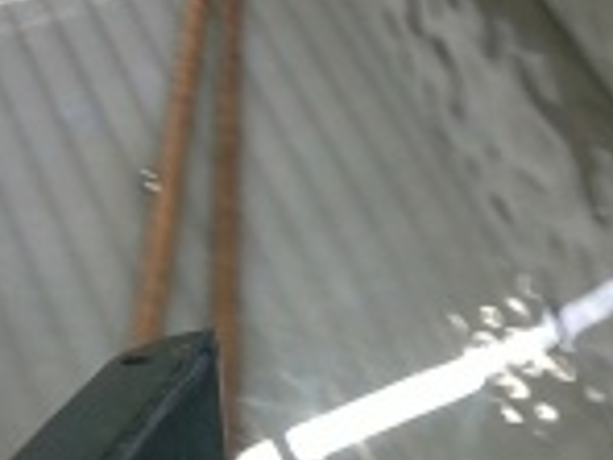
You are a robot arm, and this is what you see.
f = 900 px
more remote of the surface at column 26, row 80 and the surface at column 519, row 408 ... The surface at column 26, row 80.
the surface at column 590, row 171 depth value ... 238mm.
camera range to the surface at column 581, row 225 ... 238mm.
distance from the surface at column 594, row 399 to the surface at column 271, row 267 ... 88mm.
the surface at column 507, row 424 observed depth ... 210mm.
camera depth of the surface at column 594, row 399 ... 213mm.
